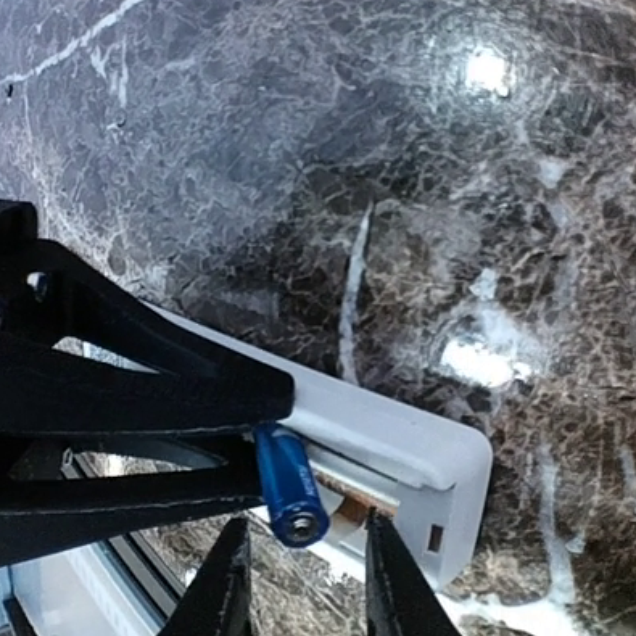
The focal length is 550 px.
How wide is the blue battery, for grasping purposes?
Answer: 1.0 centimeters
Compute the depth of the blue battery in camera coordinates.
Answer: 9.4 centimeters
